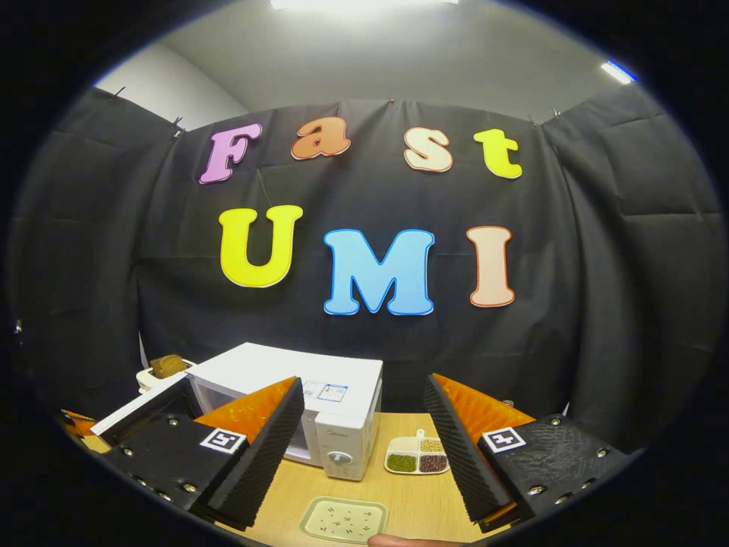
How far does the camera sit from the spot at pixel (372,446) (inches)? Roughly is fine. 16 in
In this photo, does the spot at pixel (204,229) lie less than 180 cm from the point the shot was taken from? yes
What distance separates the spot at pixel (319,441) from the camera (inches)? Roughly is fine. 12 in
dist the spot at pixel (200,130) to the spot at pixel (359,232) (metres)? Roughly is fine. 1.03 m
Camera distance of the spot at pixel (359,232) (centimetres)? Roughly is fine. 73 cm
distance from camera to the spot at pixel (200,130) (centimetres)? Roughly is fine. 78 cm
